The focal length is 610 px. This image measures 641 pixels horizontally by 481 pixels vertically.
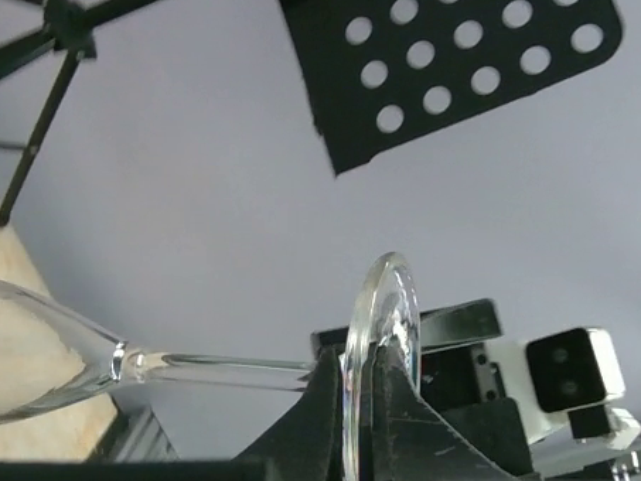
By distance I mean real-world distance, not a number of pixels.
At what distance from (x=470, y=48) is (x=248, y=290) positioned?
0.50 metres

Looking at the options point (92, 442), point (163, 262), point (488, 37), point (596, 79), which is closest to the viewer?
point (488, 37)

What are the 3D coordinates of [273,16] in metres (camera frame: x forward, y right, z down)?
(0.784, -0.057, -0.278)

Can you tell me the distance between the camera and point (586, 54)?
0.49 m

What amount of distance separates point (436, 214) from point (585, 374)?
0.53m

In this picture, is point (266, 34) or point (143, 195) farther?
point (143, 195)

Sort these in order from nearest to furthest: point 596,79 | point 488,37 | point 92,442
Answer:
1. point 488,37
2. point 596,79
3. point 92,442

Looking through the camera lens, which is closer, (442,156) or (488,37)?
(488,37)

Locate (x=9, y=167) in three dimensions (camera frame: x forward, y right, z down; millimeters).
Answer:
(859, -418, -97)

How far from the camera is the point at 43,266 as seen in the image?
90.6 cm

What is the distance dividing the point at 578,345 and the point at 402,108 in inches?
11.11

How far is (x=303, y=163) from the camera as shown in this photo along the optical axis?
0.84 meters

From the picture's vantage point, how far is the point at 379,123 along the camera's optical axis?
539mm

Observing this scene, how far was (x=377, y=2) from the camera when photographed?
55.3 cm

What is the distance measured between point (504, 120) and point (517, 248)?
17.7 centimetres

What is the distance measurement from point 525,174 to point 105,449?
0.68 meters

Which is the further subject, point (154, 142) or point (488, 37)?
point (154, 142)

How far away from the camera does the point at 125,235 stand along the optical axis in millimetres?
889

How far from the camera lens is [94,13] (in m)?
0.57

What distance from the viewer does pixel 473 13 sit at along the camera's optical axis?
1.722 feet

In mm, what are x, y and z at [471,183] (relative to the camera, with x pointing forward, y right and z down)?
(817, 204, -76)

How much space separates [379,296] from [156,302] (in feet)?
2.64

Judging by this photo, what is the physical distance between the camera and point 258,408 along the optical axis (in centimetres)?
96.2
